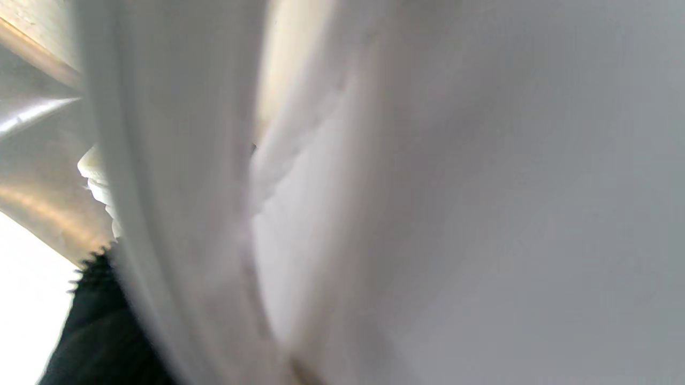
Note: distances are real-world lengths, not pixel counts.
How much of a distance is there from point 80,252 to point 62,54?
333 millimetres

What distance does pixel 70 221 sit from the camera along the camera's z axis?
1.223 feet

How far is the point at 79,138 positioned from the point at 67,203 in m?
0.111

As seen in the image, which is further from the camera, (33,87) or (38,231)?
(33,87)

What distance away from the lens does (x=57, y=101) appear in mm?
444

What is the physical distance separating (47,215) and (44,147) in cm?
11.0

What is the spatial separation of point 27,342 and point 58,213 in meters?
0.154

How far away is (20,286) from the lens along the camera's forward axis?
1.076 ft

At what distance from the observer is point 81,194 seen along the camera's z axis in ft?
1.287

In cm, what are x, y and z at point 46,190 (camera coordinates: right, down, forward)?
(-38.1, -1.5, 38.1)

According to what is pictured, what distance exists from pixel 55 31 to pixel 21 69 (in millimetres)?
122

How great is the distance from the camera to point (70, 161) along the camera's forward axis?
1.337 ft

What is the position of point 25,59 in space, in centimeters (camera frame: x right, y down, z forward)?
(-49.8, -23.1, 45.9)

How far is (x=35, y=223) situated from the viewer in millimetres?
360

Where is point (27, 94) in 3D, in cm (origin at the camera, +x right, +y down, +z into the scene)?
(-46.6, -16.3, 43.3)

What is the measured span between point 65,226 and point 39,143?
0.463 feet

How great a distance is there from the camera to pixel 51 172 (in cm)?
39.2

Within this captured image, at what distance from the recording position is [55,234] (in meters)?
0.361

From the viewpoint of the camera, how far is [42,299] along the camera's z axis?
0.329 meters
